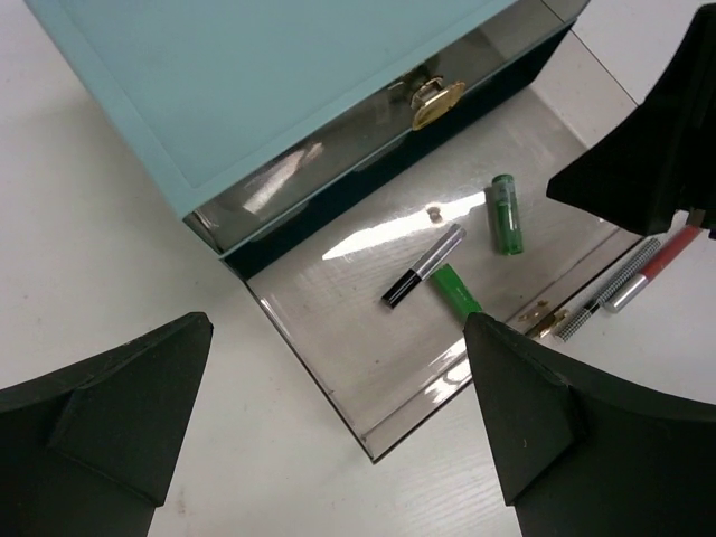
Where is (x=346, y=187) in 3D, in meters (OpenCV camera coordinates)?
(-0.013, -0.076, 0.382)

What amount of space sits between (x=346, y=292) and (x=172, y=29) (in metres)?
0.217

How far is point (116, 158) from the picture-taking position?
0.384 m

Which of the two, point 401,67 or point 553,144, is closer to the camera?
point 401,67

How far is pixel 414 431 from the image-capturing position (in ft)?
1.131

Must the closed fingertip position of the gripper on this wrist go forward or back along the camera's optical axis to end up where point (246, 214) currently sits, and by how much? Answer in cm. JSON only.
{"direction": "forward", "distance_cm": 10.3}

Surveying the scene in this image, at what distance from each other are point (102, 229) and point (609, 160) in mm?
381

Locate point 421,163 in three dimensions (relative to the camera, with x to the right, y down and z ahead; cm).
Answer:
(5.4, -10.0, 39.3)

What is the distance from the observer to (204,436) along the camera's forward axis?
1.106 feet

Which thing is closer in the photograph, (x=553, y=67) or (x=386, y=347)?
(x=386, y=347)

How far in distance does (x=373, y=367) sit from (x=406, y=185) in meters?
0.161

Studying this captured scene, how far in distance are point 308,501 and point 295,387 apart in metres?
0.085

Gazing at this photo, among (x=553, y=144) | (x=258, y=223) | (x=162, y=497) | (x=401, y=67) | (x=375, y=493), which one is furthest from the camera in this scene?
(x=553, y=144)

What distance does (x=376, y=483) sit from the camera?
1.101 ft

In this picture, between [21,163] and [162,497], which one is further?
[21,163]

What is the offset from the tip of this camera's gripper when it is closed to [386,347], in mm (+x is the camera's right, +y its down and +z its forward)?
(27, 43, 208)

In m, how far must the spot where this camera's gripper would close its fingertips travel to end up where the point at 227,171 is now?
0.110

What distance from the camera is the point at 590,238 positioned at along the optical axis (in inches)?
15.18

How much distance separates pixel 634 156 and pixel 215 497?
1.172 ft

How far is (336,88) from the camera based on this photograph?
226 mm

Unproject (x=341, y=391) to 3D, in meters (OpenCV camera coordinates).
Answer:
(-0.015, 0.093, 0.349)

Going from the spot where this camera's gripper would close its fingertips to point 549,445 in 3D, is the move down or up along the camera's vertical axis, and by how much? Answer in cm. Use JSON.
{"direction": "down", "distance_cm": 1.8}

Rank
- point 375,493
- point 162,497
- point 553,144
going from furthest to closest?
point 553,144
point 375,493
point 162,497

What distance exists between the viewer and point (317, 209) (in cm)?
37.8

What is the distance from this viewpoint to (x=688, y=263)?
385 mm

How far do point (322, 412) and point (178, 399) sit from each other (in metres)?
0.238

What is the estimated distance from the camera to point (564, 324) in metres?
0.367
